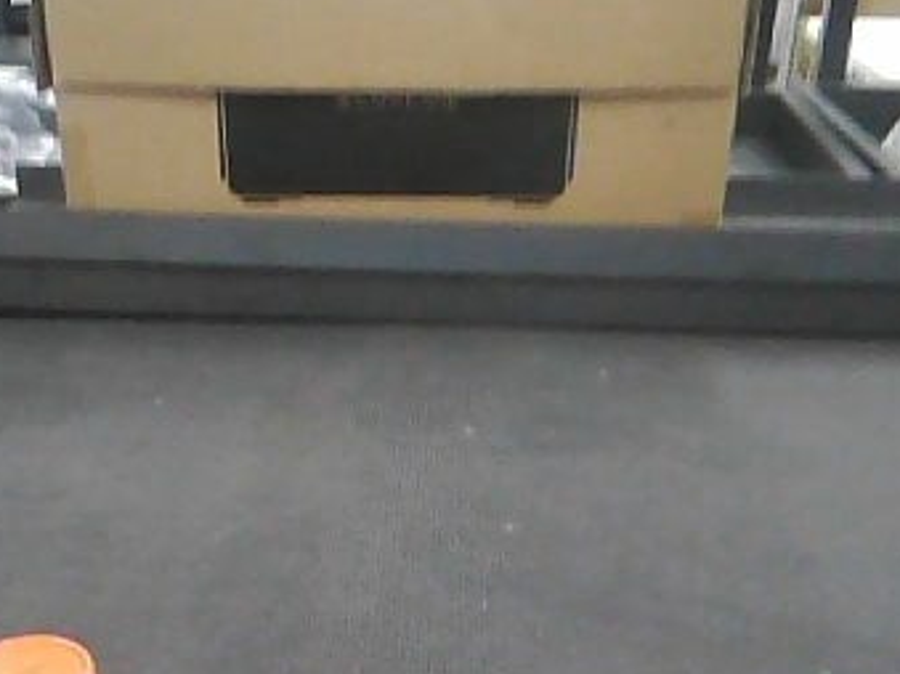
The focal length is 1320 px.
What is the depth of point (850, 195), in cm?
113.2
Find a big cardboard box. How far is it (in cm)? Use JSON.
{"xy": [306, 54], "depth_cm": 87.8}
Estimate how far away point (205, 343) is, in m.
0.915
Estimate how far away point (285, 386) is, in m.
0.852
